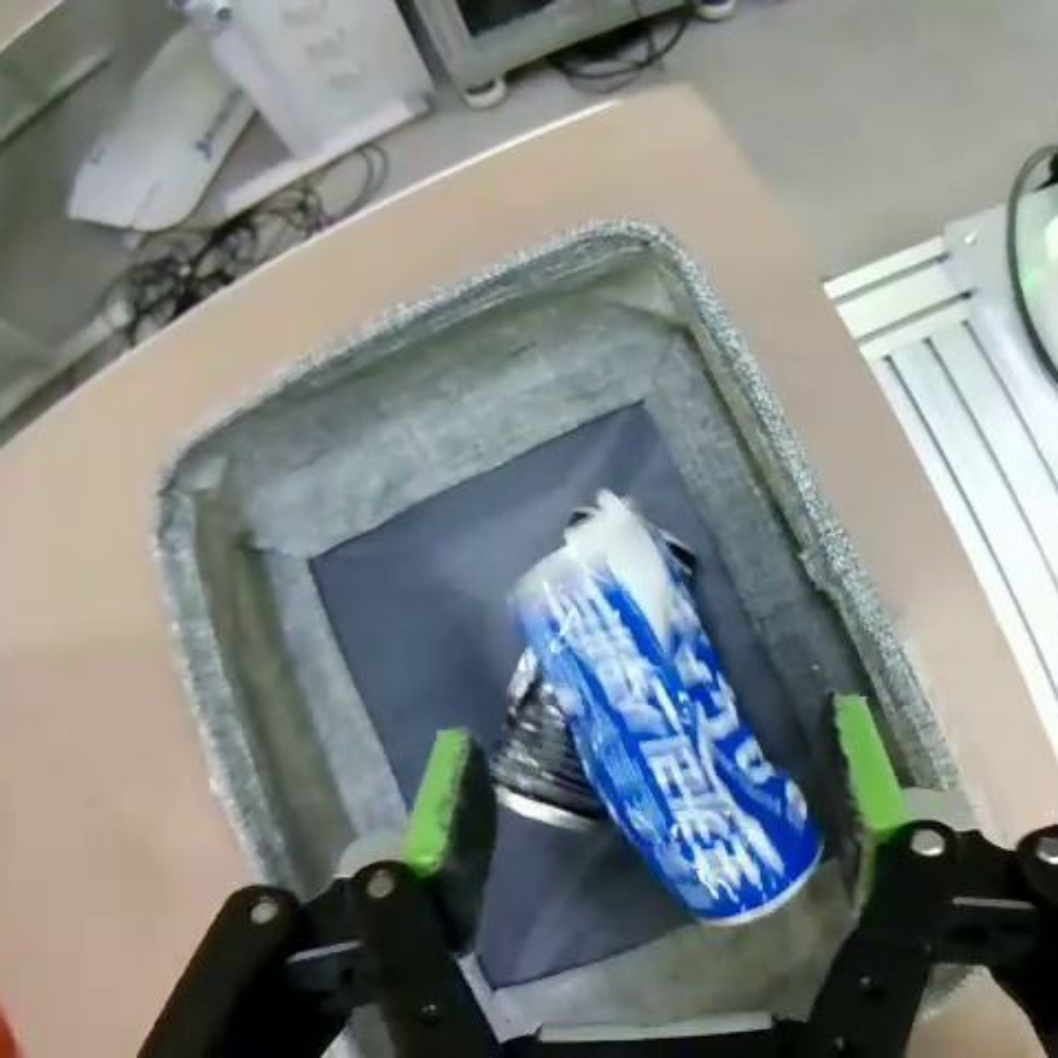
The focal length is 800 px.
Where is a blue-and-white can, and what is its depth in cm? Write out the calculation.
Location: (679, 770)
Endpoints: (583, 759), (724, 682)
Size in pixels = √((724 - 583)² + (759 - 682)²) = 161 px
Physical size ≈ 5.2 cm
Depth = focal length · physical size / size in pixels = 800 · 5.2 / 161 = 25.8 cm
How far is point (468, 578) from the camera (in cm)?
32.5
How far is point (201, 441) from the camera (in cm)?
27.6
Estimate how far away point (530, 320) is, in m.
0.301
